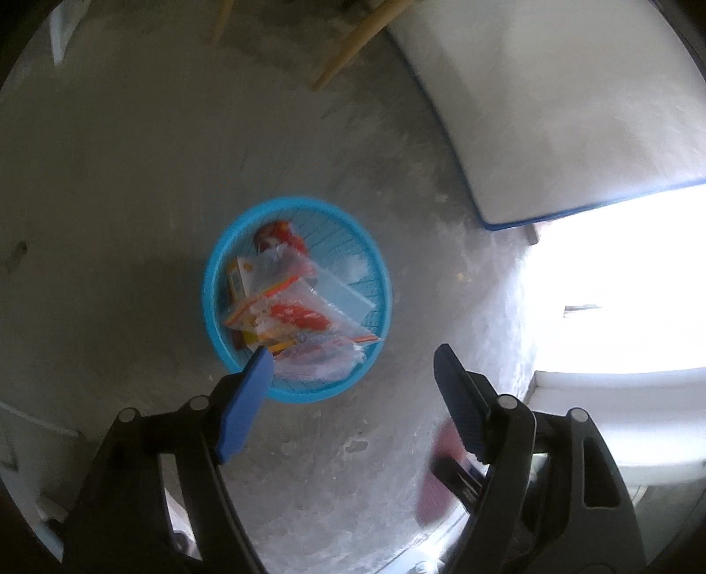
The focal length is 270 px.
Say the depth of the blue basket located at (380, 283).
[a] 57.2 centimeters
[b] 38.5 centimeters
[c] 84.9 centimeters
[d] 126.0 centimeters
b
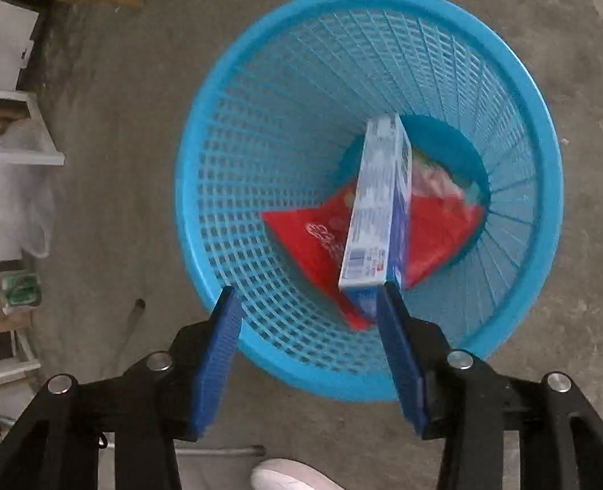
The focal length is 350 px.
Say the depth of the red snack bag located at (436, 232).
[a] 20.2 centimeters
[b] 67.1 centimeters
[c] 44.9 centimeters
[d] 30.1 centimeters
d
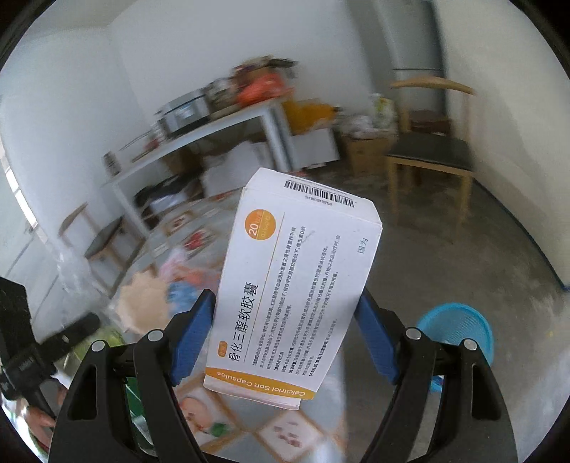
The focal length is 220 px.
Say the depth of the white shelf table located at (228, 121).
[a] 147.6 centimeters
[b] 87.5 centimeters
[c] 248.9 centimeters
b
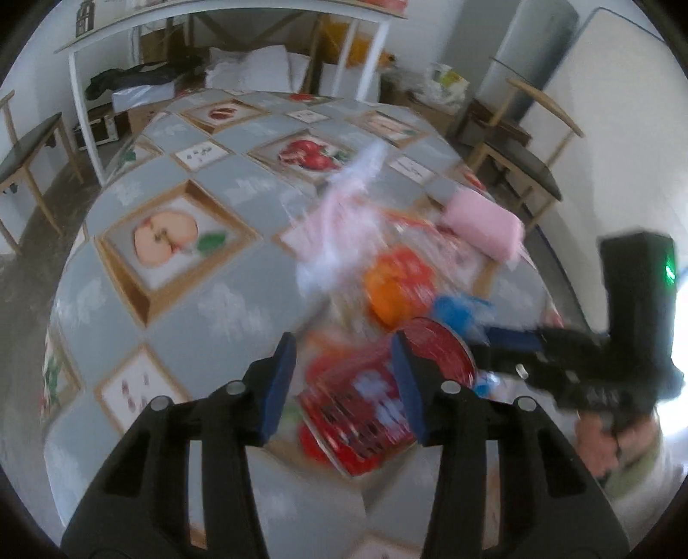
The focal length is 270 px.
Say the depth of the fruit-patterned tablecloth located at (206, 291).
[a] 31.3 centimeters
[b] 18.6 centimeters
b
